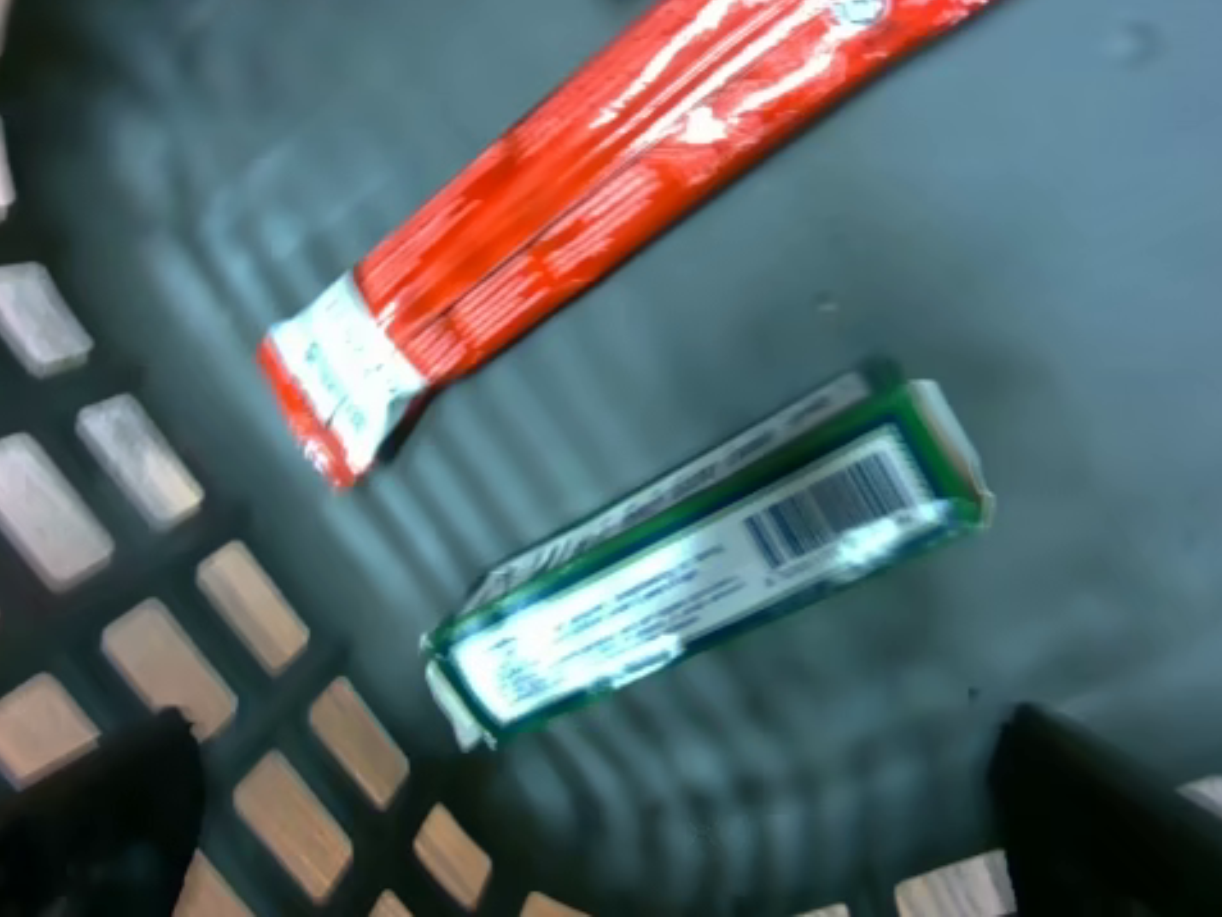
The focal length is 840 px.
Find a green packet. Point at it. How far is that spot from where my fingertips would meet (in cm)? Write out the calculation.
Where the fingertips would meet: at (593, 751), depth: about 9.5 cm
Green packet: at (841, 485), depth: about 12.3 cm
Ahead = object depth - fingertip depth = 12.3 - 9.5 = 2.8 cm
Right of the fingertips: about 3.6 cm
Down from the fingertips: about -3.0 cm
Total distance = sqrt(ahead^2 + right^2 + down^2) = sqrt(2.8^2 + 3.6^2 + (-3.0)^2) = 5.5 cm
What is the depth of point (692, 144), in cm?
13.7
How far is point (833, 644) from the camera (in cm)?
16.9
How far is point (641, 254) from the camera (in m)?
0.155
